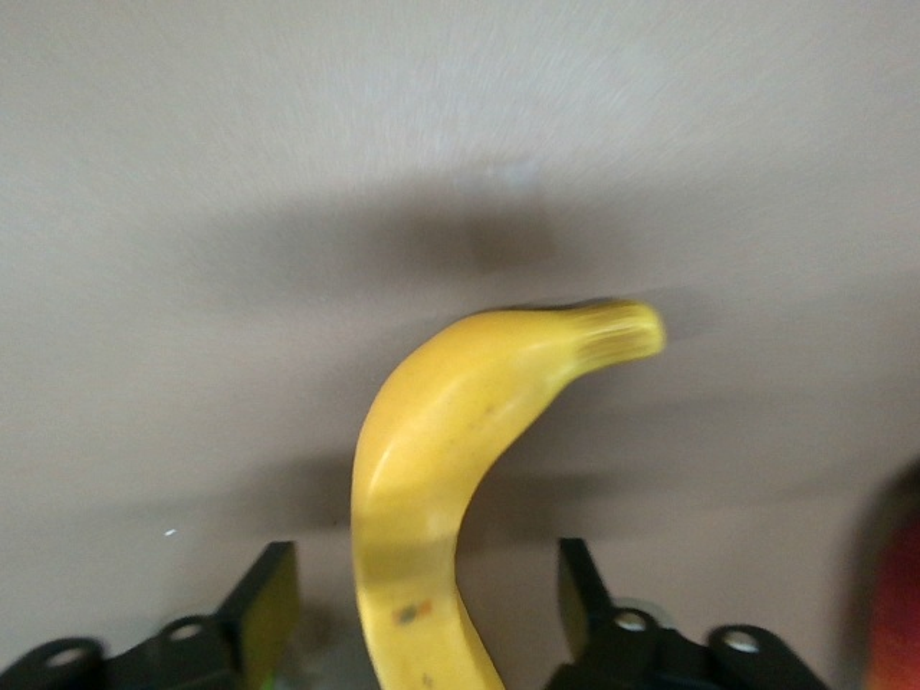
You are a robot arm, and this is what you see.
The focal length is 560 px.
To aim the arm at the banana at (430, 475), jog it 1 mm right and 30 mm up.
